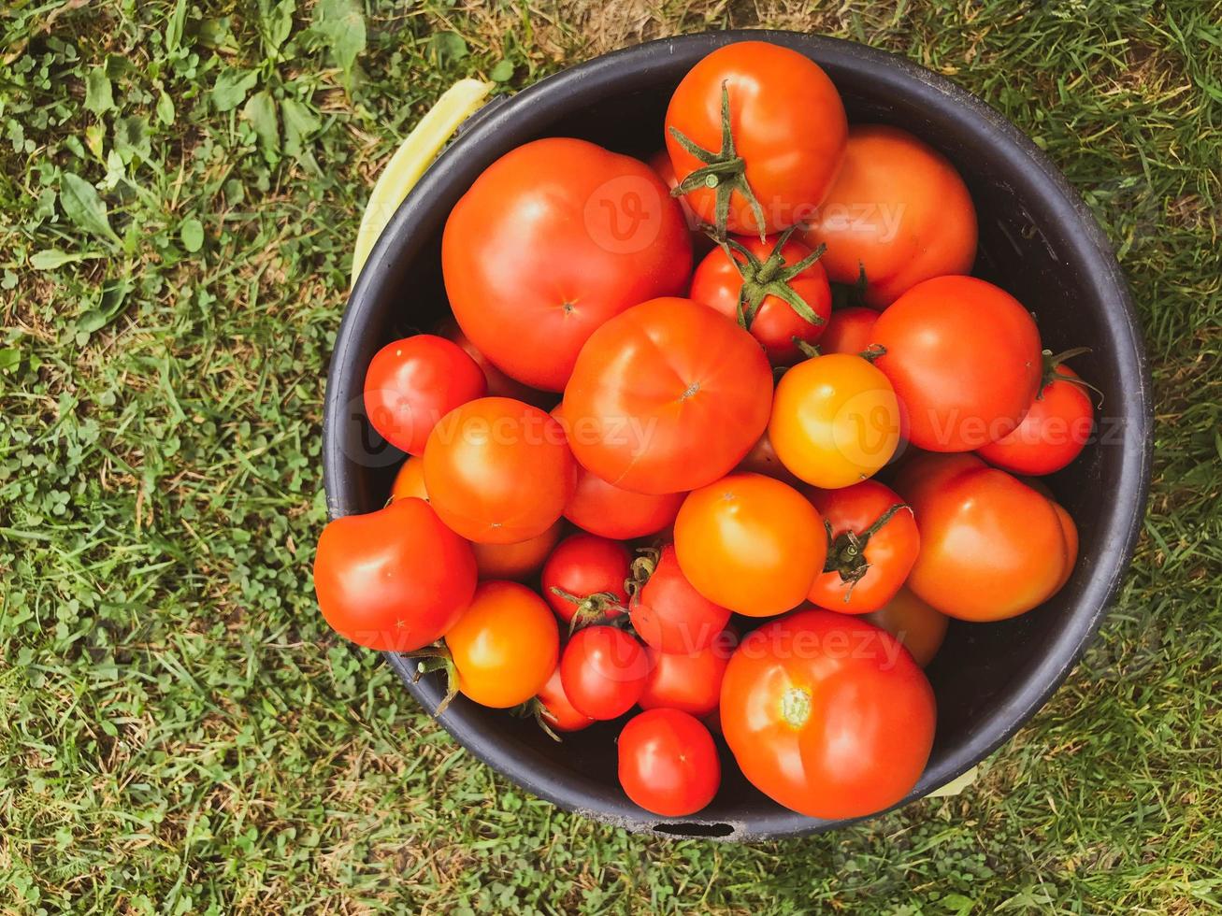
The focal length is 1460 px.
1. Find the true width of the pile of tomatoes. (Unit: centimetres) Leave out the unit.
26.2
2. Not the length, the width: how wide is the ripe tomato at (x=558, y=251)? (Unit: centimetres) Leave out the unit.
9.3
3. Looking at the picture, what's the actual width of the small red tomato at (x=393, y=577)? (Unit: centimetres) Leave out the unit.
6.1
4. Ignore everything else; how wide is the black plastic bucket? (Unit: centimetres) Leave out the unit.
31.8
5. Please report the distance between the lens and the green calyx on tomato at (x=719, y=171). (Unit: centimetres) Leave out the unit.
52.7
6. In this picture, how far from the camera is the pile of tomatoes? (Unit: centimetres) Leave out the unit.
52.8
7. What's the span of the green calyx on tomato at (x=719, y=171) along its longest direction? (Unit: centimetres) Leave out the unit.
5.5
